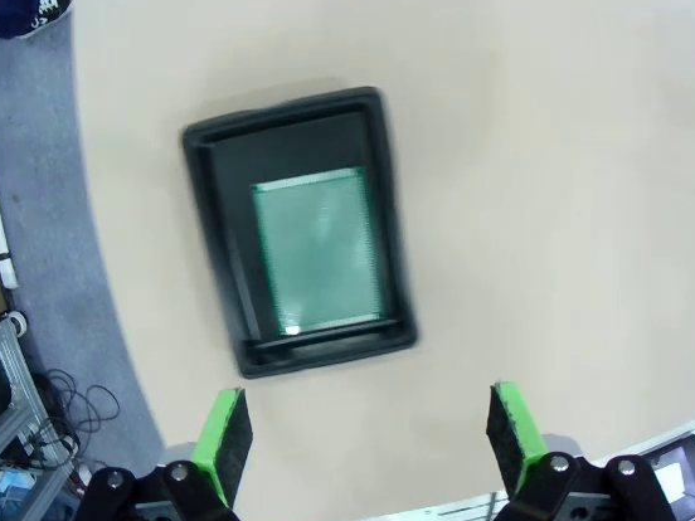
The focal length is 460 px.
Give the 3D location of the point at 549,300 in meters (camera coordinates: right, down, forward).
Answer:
(0.170, 0.034, 0.356)

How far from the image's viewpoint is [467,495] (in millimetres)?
411

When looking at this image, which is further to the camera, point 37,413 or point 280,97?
point 37,413

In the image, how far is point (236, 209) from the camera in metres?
0.324

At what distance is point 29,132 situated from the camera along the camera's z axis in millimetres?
1096

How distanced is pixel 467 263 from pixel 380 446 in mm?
183

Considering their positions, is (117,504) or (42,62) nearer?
(117,504)

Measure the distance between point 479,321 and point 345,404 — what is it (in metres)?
0.132

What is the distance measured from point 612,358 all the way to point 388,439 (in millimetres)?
227

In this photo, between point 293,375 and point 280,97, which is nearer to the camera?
point 280,97

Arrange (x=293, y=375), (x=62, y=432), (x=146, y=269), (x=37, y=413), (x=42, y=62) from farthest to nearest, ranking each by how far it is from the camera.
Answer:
(x=62, y=432) > (x=37, y=413) > (x=42, y=62) > (x=293, y=375) > (x=146, y=269)

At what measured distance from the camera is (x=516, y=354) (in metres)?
0.369

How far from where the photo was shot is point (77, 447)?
4.451 feet

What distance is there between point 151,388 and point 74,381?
125.9 cm

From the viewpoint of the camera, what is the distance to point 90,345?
128.5 cm

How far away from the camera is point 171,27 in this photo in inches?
11.34

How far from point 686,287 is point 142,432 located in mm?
1564

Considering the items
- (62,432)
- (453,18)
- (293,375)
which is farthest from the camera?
(62,432)

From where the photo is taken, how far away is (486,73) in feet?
1.006

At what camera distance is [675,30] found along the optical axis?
295mm

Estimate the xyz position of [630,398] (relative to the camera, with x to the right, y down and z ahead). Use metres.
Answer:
(0.291, 0.145, 0.391)

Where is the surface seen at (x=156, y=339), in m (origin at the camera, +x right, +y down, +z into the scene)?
(-0.159, 0.065, 0.352)

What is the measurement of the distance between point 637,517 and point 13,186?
5.131 ft
